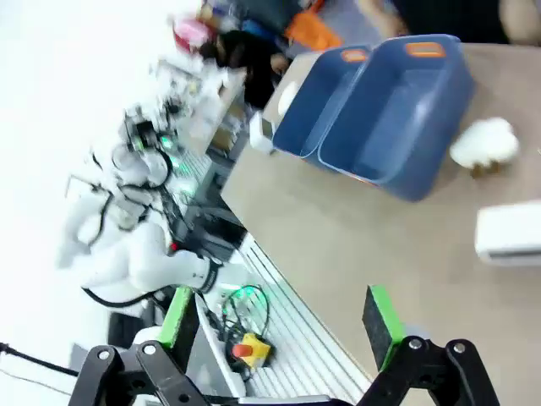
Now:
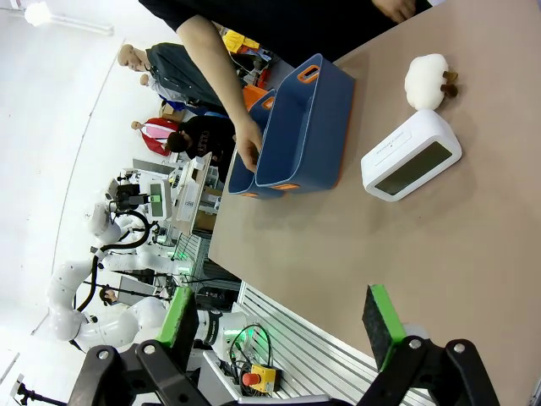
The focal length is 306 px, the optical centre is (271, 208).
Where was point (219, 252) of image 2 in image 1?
[237, 197]
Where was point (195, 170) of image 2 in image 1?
[223, 87]
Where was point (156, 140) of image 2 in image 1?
[187, 42]
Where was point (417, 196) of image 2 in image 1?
[518, 272]
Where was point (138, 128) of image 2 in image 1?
[171, 25]
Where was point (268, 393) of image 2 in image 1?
[256, 369]
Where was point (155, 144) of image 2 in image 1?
[184, 44]
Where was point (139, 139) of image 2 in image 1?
[170, 38]
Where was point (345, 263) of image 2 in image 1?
[406, 300]
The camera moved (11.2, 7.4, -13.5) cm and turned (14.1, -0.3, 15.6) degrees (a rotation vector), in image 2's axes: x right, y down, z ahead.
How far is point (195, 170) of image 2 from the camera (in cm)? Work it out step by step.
In image 1: (223, 87)
Lens distortion: too large to triangulate
Estimated depth ≈ 222.4 cm
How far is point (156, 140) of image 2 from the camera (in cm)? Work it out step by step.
In image 1: (187, 42)
Lens distortion: too large to triangulate
Estimated depth ≈ 473.2 cm
